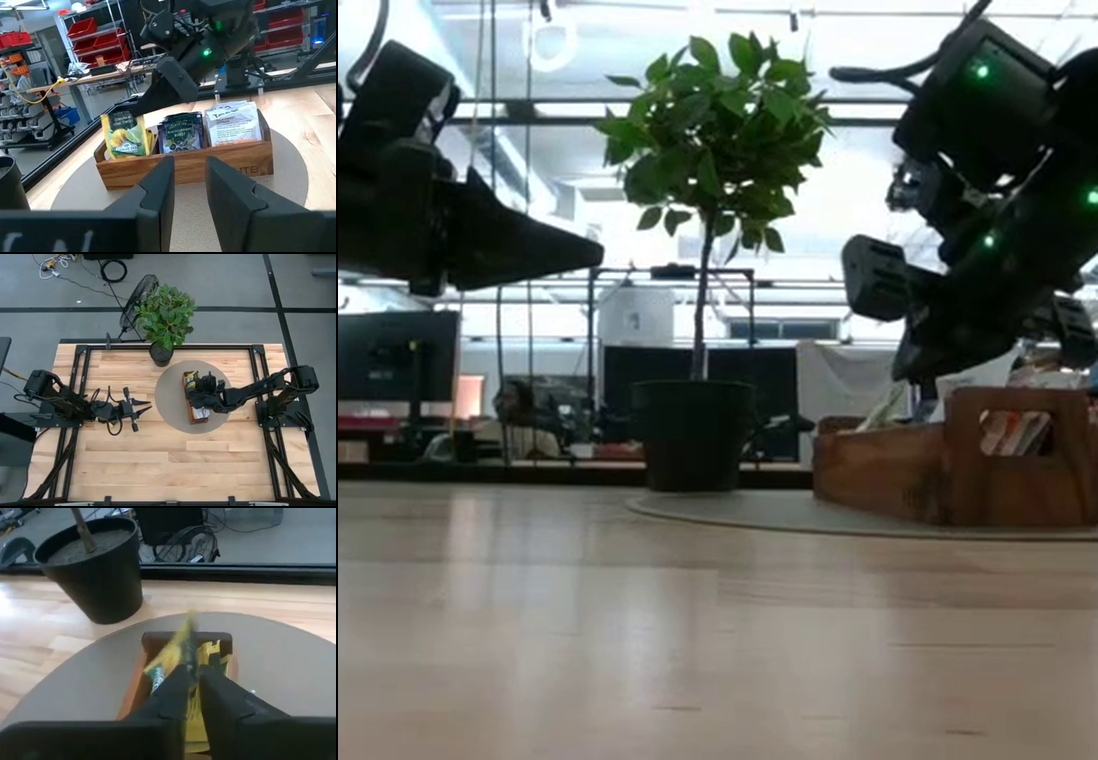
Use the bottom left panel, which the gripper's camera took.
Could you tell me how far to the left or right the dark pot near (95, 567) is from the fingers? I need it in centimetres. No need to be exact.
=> 9 to the left
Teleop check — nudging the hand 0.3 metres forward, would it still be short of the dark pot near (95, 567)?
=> No
